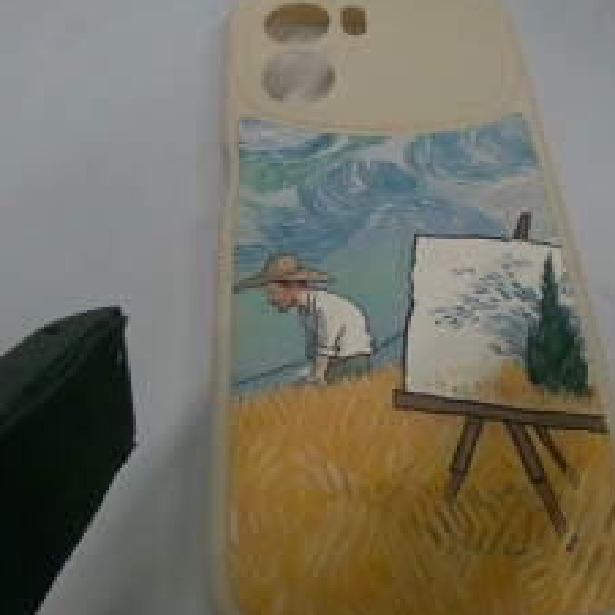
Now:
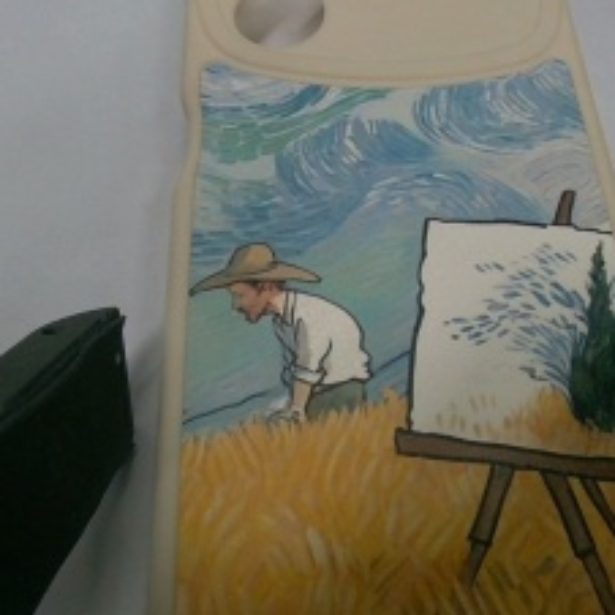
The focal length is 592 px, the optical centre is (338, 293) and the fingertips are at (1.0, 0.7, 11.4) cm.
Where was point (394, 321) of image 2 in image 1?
[391, 310]
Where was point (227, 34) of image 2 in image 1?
[257, 94]
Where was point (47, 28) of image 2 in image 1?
[109, 88]
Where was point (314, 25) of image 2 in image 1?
[325, 87]
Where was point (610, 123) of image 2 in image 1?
[560, 162]
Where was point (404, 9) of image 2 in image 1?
[394, 74]
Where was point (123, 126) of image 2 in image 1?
[173, 165]
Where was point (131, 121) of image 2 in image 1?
[179, 161]
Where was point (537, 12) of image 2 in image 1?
[500, 76]
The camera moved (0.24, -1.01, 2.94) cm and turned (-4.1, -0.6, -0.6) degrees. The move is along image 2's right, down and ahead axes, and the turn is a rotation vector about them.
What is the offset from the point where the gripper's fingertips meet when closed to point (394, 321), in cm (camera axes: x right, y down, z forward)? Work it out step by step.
In image 1: (391, 310)
Lens distortion: small
With the camera's turn undone = (391, 310) rotated by (4.1, 0.6, 0.6) degrees = (397, 268)
Parallax in y = 268 - 321 = -53 px
Pixels from centre = 268 - 293 = -25 px
Depth = (focal length * move down - pixels from centre * move ahead) / parallax = (592 * (-1.01) - (-25) * 2.94) / (-53) = (-597.92 - (-73.5)) / (-53) = -524.42 / (-53) = 9.9 cm
Right of the camera = (x - centre x) * depth / focal length = (394 - 338) * 9.9 / 592 = 0.9 cm
Down from the camera = (y - centre y) * depth / focal length = (321 - 293) * 9.9 / 592 = 0.5 cm
Offset = (right, down, depth) - fingertips = (0.9, 0.5, 9.9) - (1.0, 0.7, 11.4) = (-0.1, -0.2, -1.5) cm
Between the fingers? yes
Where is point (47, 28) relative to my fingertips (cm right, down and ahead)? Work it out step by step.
In image 1: (109, 88)
Lens distortion: small
With the camera's turn undone = (109, 88) rotated by (4.1, 0.6, 0.6) degrees = (112, 38)
Parallax in x = 112 - 47 = 65 px
Pixels from centre = 112 - 338 = -226 px
Depth = (focal length * move right - pixels from centre * move ahead) / parallax = (592 * 0.24 - (-226) * 2.94) / 65 = (142.08 - (-664.44)) / 65 = 806.52 / 65 = 12.4 cm
Right of the camera = (x - centre x) * depth / focal length = (47 - 338) * 12.4 / 592 = -6.1 cm
Down from the camera = (y - centre y) * depth / focal length = (28 - 293) * 12.4 / 592 = -5.6 cm
Offset = (right, down, depth) - fingertips = (-6.1, -5.6, 12.4) - (1.0, 0.7, 11.4) = (-7.1, -6.3, 1.0) cm
Between the fingers? no
